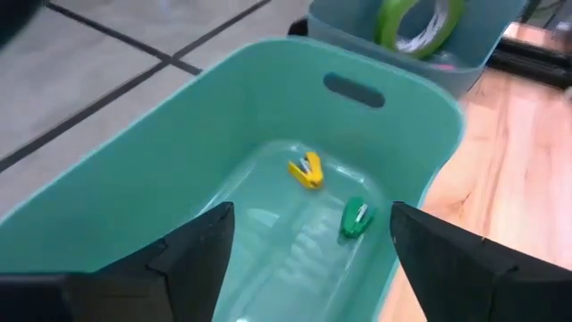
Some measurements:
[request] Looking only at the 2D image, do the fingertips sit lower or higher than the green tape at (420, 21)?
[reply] In the 2D image, the fingertips appear lower than the green tape at (420, 21).
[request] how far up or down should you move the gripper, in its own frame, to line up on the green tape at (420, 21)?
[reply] Shift 11.1 centimeters up.
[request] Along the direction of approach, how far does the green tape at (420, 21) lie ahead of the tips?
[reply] It's 38.8 centimeters.
